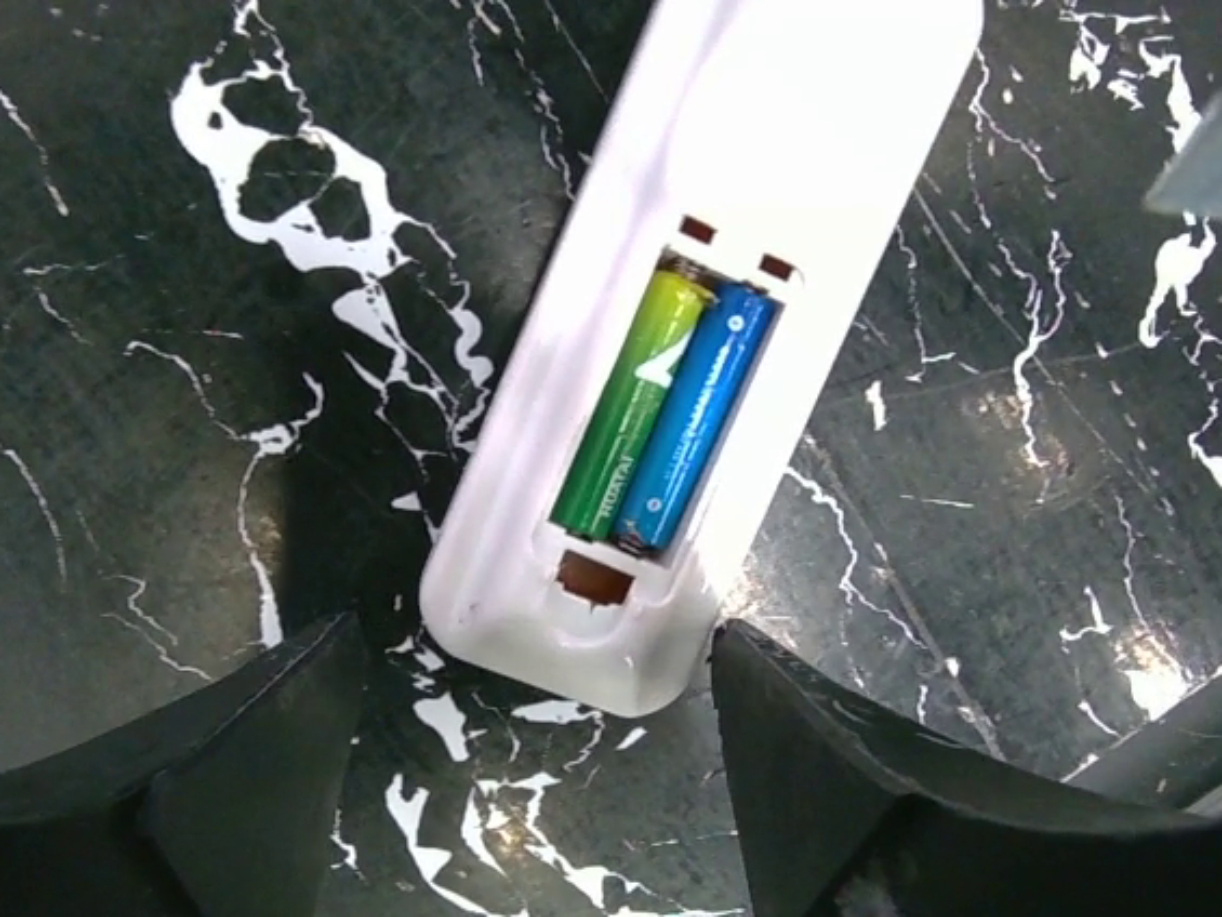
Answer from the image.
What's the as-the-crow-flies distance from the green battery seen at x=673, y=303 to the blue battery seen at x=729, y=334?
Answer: 0.010 m
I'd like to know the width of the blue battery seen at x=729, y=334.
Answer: 0.010 m
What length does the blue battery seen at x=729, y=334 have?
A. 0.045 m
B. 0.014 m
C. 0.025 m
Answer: A
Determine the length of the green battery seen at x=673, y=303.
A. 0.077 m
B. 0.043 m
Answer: B
